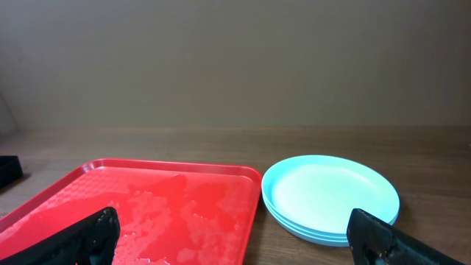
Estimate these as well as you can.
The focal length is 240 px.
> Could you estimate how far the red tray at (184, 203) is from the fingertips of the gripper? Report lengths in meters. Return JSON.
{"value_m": 0.317}
